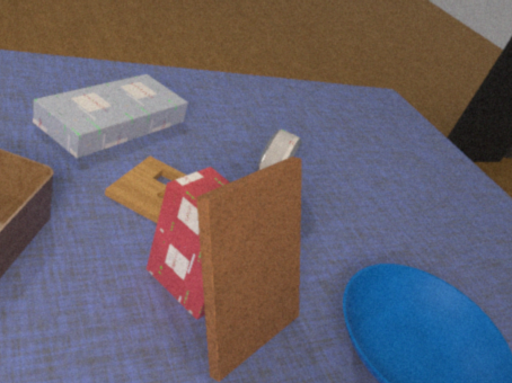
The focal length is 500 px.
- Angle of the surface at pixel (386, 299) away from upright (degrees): 52 deg
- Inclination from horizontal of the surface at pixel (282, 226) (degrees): 66 deg
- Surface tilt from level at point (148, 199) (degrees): 0 deg
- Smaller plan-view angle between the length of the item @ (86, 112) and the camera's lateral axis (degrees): 53 deg
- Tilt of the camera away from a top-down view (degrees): 55 deg
